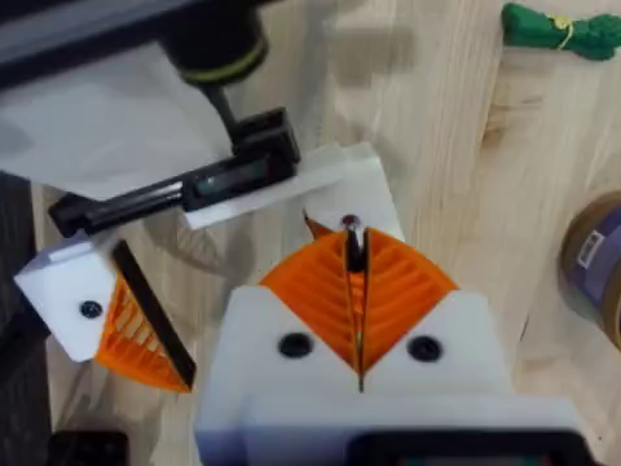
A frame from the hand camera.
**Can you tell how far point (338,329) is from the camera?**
Maybe 13.4 cm.

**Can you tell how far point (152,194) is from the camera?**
Maybe 19.6 cm.

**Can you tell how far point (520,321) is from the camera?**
Maybe 45.9 cm.

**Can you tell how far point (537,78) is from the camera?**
Maybe 37.4 cm.

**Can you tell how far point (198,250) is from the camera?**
Maybe 41.5 cm.

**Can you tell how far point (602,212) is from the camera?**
Maybe 39.5 cm.

